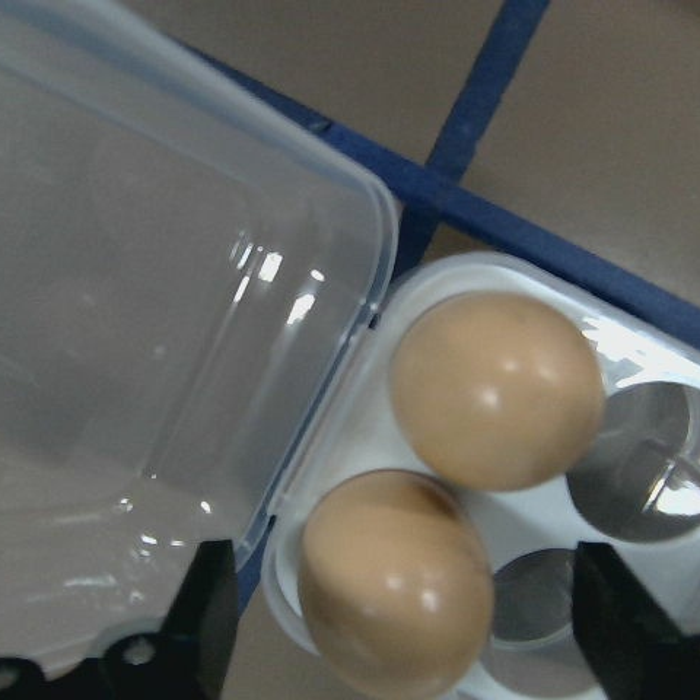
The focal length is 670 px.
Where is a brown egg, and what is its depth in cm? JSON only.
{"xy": [394, 569], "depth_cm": 13.1}
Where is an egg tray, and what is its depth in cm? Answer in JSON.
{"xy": [683, 481], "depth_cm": 17.1}
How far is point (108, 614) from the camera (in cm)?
19.1
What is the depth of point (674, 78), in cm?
16.5
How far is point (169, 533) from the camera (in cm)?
18.6
